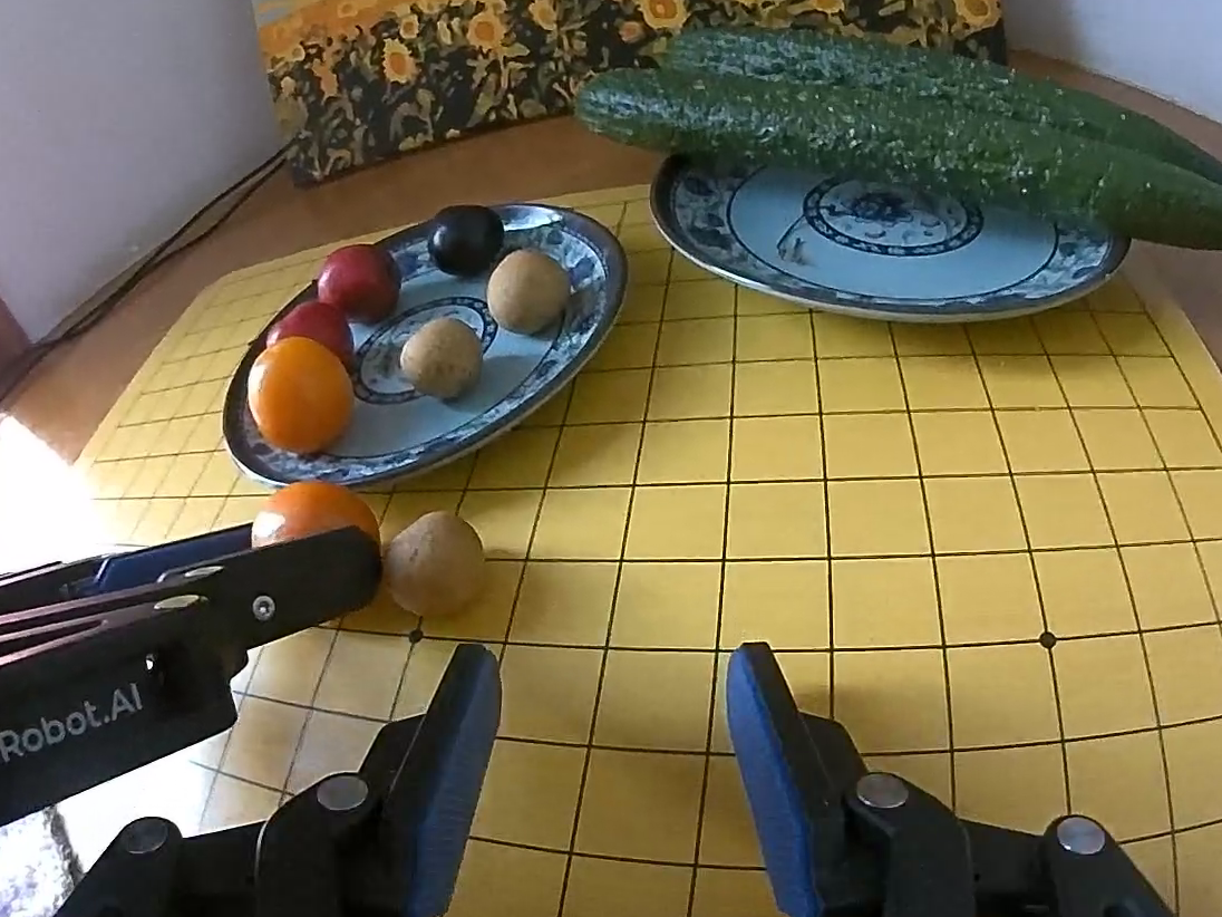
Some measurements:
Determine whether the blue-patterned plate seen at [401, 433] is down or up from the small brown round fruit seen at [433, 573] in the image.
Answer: Up
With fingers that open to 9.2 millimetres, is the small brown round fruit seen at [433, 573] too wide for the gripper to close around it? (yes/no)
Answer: Yes
